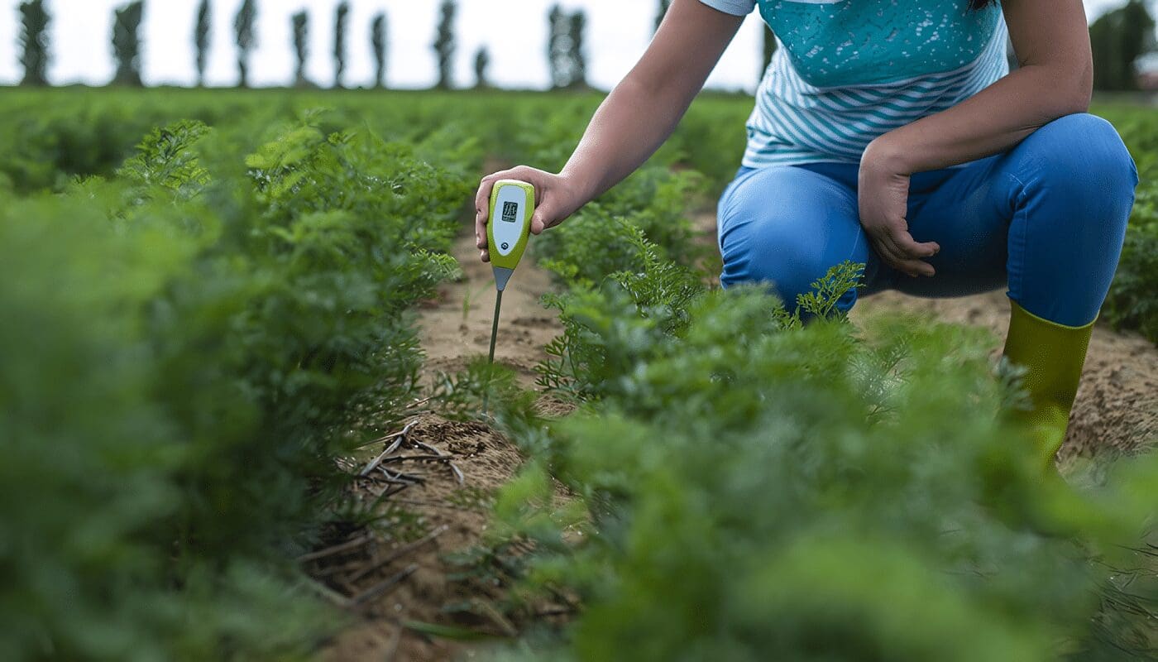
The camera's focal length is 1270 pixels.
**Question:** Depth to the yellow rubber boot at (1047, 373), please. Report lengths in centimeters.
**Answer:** 160.6

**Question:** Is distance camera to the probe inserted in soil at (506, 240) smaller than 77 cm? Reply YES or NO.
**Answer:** NO

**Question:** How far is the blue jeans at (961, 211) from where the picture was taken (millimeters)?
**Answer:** 1682

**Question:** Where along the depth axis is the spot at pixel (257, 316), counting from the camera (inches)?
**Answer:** 44.7

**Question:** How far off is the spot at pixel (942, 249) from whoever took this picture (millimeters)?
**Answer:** 1726

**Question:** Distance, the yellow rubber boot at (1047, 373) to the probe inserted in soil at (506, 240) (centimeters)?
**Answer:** 70.7

